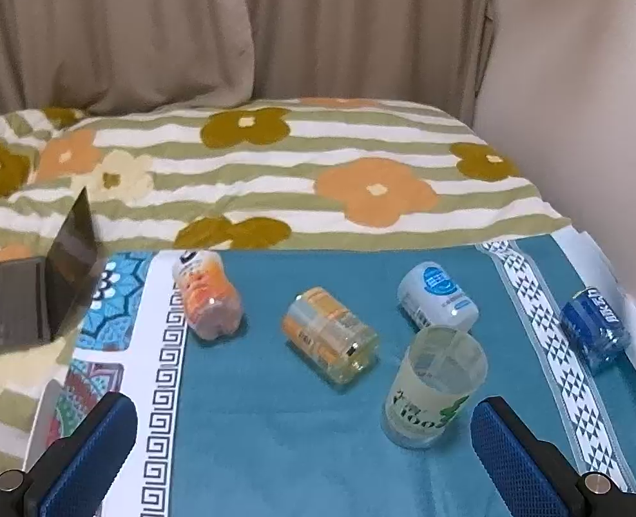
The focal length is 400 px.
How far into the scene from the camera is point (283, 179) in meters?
0.96

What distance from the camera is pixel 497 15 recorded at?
1.18 m

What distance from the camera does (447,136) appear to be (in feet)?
3.94

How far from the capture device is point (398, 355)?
39.9 cm

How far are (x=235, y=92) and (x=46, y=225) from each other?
759mm

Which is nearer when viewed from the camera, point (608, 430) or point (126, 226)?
point (608, 430)

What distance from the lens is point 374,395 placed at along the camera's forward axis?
364mm

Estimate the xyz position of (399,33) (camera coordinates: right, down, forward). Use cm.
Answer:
(31.5, -86.1, 132.6)

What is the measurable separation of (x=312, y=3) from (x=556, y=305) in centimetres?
129.2

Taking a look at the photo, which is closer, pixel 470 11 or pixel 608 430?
pixel 608 430

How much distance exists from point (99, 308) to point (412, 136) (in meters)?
1.02

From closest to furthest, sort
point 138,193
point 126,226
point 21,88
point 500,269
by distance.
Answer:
point 500,269
point 126,226
point 138,193
point 21,88

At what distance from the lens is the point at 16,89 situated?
1.09m

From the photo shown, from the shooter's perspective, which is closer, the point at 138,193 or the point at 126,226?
the point at 126,226

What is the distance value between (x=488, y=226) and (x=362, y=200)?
298mm

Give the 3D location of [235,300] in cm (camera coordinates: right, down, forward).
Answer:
(-8.1, 4.0, 38.5)

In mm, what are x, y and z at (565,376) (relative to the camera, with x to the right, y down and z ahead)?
(288, 131, 381)

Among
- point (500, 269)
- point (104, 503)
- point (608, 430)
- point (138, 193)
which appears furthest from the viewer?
point (138, 193)

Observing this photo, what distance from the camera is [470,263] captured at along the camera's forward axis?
0.51 meters

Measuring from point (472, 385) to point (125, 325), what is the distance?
0.36m

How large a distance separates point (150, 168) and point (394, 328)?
33.20 inches

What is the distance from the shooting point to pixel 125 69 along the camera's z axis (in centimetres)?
120.9

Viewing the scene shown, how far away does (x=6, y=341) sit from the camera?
0.55 metres
